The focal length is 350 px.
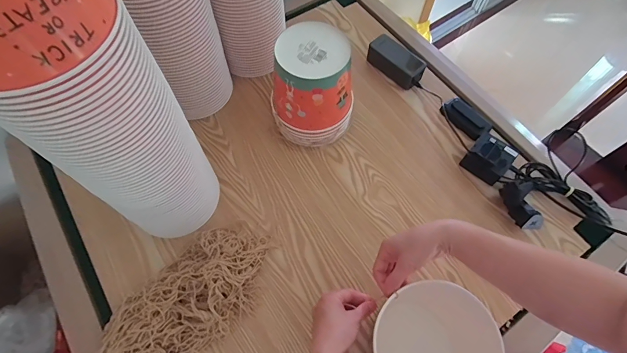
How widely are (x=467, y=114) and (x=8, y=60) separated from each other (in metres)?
0.732

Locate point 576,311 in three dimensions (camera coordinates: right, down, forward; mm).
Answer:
(282, 145, 377)

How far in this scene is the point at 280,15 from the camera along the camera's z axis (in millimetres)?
750

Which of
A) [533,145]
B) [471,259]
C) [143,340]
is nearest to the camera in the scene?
[471,259]

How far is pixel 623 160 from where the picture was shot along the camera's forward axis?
1073mm

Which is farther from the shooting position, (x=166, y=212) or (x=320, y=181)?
(x=320, y=181)

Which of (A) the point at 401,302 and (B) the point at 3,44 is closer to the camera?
(B) the point at 3,44

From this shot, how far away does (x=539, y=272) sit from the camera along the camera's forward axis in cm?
40.0

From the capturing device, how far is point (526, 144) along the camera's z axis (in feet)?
2.487

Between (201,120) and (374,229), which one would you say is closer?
(374,229)

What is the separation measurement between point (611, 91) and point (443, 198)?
29.62 inches

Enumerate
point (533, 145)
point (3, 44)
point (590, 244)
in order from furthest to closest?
point (533, 145) > point (590, 244) > point (3, 44)

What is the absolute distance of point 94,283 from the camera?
23.60 inches

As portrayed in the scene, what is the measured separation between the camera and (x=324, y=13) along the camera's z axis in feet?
2.920

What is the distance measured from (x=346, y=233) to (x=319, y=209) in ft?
0.225

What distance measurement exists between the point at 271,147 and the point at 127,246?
32.3 cm

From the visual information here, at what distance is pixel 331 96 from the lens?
0.610 m

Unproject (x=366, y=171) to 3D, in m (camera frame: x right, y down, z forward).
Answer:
(0.107, -0.010, 0.708)

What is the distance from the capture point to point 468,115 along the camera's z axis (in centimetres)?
73.9

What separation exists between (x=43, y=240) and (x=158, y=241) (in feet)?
0.713

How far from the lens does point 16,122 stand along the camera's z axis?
0.334 metres

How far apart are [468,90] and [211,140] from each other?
0.581 metres

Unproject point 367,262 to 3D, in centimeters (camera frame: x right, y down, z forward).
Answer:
(9.7, 15.3, 62.5)
